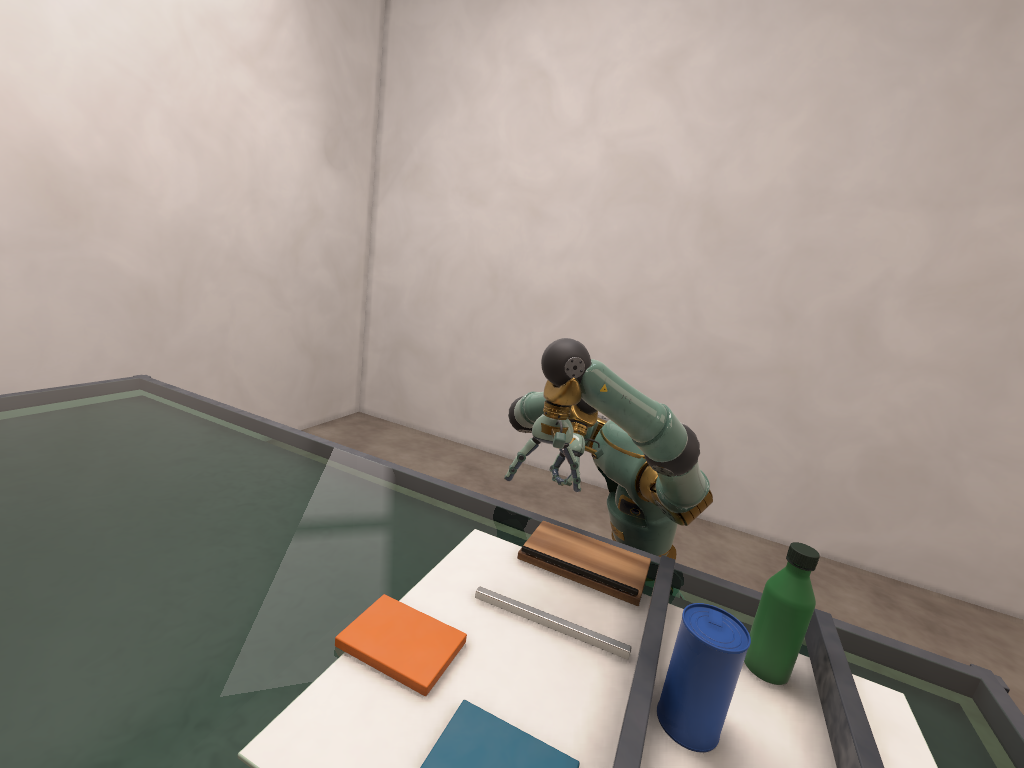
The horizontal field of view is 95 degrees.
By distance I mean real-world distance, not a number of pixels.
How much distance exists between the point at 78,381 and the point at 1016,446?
4.17 metres

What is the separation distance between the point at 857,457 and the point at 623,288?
1.50 m

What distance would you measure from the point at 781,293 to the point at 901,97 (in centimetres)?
94.7

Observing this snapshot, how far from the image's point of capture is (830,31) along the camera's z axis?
7.070ft

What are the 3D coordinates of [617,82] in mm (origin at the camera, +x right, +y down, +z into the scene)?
(576, -1646, 2550)

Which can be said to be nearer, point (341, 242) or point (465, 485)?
point (465, 485)

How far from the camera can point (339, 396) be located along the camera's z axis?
3459 mm

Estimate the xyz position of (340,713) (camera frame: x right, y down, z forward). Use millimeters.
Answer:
(-175, 336, 477)

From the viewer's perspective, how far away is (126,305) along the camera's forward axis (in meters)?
2.08

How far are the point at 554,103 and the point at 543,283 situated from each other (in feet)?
3.34

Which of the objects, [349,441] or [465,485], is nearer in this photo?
[465,485]

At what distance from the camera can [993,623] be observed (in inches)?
85.58

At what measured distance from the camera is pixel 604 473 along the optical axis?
3.919ft

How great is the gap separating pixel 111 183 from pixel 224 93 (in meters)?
0.71

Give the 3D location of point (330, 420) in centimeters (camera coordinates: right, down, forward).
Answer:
(-133.3, 26.8, 343.0)

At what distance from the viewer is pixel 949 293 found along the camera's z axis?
2.14 metres

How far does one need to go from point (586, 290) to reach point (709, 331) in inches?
28.95

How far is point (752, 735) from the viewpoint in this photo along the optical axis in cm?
51.9

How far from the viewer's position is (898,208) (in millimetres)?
2165

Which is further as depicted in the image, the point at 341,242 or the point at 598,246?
the point at 341,242

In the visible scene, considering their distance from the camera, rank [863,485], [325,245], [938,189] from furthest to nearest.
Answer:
[325,245] > [863,485] > [938,189]

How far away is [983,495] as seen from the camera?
2218mm

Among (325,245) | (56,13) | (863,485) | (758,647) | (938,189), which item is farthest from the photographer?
(325,245)
